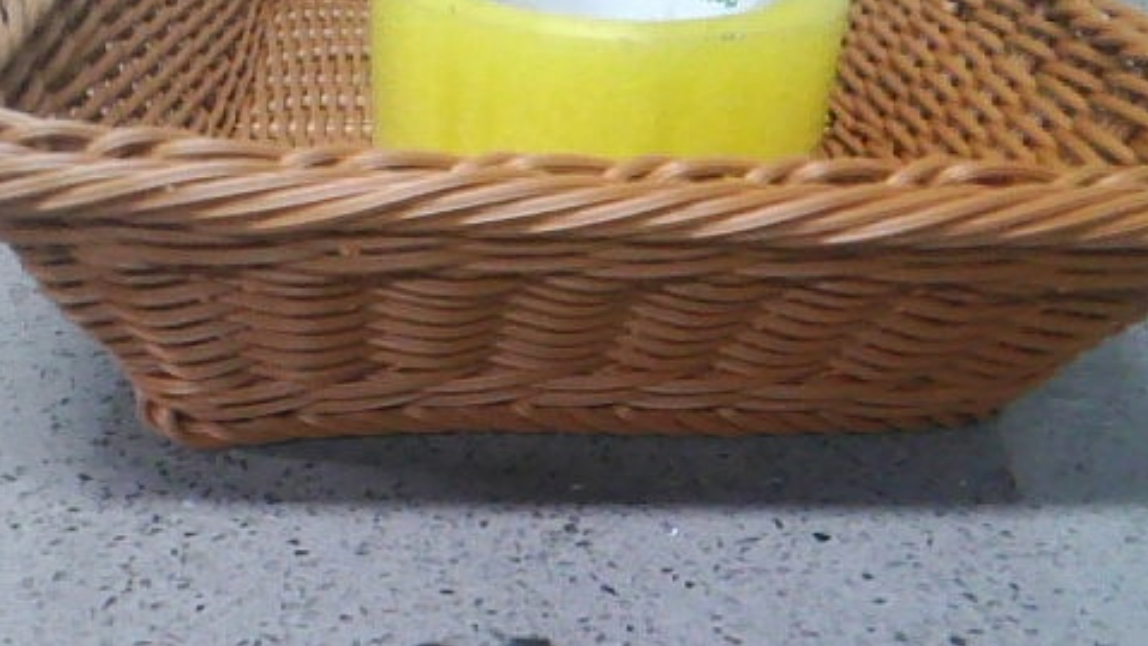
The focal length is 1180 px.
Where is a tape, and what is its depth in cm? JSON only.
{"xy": [604, 44], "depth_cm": 23.7}
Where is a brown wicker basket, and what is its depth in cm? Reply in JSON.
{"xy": [551, 306], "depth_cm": 19.5}
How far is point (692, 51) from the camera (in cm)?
23.9
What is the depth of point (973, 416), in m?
0.237
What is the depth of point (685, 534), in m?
0.213
